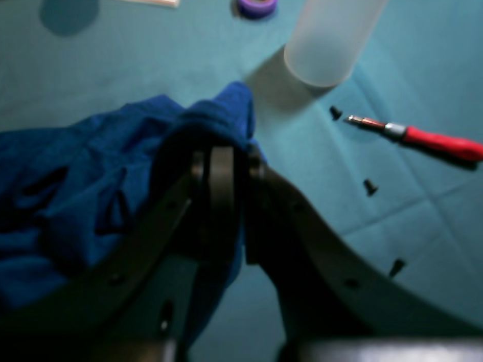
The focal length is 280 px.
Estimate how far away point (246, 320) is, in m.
0.223
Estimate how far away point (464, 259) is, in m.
0.254
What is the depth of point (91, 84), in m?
0.298
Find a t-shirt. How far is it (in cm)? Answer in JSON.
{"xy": [9, 199], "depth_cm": 22.4}
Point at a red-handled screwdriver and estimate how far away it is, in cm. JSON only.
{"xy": [444, 145], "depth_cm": 28.7}
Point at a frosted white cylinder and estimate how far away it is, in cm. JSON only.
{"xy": [331, 40], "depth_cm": 26.3}
